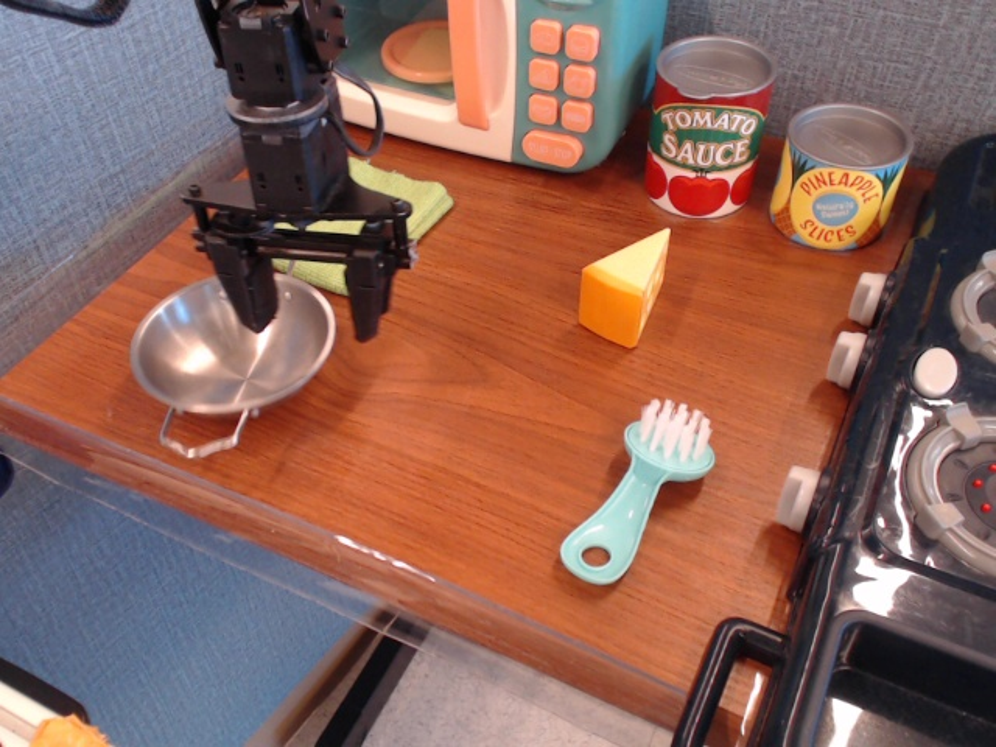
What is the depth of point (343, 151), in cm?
42.0
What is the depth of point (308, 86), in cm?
37.5
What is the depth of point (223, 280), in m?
0.425
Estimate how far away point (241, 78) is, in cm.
36.4
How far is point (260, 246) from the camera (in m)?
0.421
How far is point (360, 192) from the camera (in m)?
0.411
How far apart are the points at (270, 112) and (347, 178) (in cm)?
5.9
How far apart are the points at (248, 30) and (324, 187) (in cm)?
7.2
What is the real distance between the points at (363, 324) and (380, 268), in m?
0.031
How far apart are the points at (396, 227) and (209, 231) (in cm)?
8.4
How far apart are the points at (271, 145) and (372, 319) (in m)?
0.087
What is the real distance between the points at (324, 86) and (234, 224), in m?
0.074
